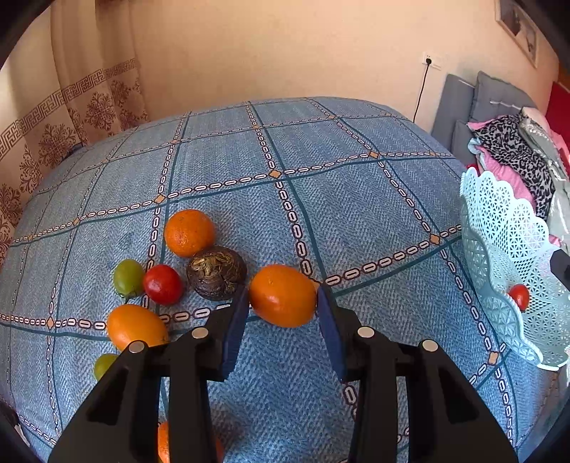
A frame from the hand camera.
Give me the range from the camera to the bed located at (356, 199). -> Depth: 20.4 cm.
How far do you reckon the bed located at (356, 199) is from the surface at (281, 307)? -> Looks like 13.8 cm.
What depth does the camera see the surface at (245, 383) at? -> Close to 11.0 cm.
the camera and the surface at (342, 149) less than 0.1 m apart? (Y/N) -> N
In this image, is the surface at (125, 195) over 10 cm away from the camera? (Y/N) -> Y
